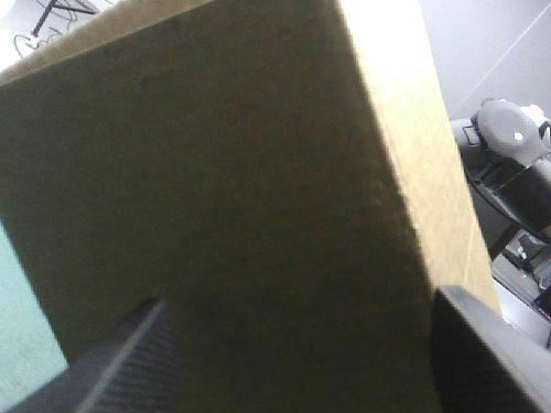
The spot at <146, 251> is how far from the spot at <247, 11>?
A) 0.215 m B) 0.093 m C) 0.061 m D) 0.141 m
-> C
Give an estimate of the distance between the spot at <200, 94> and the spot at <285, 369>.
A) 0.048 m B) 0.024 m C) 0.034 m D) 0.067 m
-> D
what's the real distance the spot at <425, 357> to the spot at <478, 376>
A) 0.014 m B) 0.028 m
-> B
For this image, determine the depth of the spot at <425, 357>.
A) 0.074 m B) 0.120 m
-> B
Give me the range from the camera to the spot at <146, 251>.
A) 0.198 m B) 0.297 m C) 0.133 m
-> C
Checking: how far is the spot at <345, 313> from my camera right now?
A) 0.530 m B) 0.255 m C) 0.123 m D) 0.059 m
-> C
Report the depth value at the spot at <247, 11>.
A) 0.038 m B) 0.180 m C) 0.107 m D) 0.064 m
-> C
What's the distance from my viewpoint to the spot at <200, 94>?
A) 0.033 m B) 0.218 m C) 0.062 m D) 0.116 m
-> D
